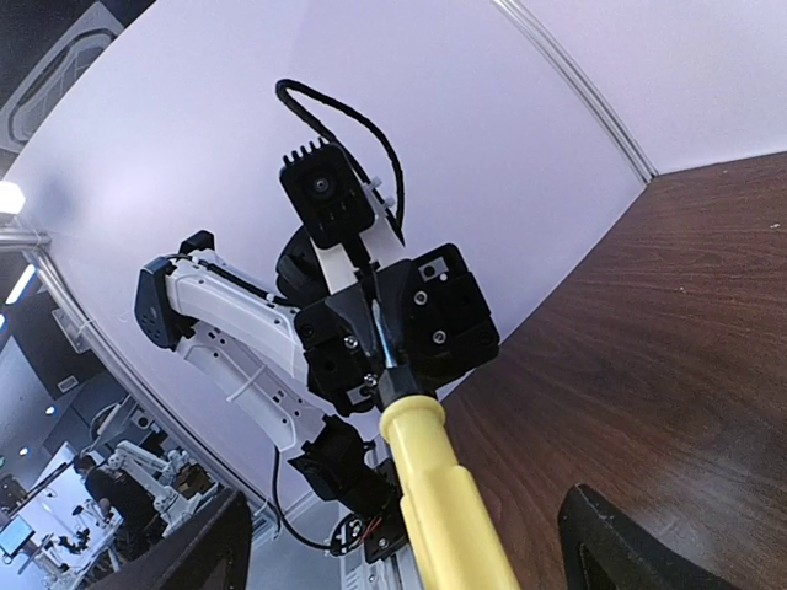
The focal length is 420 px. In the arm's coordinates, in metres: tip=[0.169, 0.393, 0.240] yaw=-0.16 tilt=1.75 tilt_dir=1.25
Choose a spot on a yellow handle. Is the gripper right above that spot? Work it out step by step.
Yellow handle: at (460, 556)
Where the gripper would land: (406, 515)
Error right in the picture ≈ 0.013 m
Error up in the picture ≈ -0.021 m
Picture right, in the arm's axes = (cos(yaw), sin(yaw)) = (cos(-0.16), sin(-0.16)) = (0.987, -0.159)
Picture up, in the arm's axes = (-sin(yaw), cos(yaw)) = (0.159, 0.987)
Move = error right × picture right + error up × picture up = 0.013 × (0.987, -0.159) + (-0.021) × (0.159, 0.987) = (0.009, -0.023) m
New position = tip + move = (0.169, 0.393) + (0.009, -0.023) = (0.178, 0.370) m
Length of the move = √(0.009² + (-0.023)²) = 0.025 m
Lined up (within 0.02 m)? 0.025 ≥ 0.02, so no
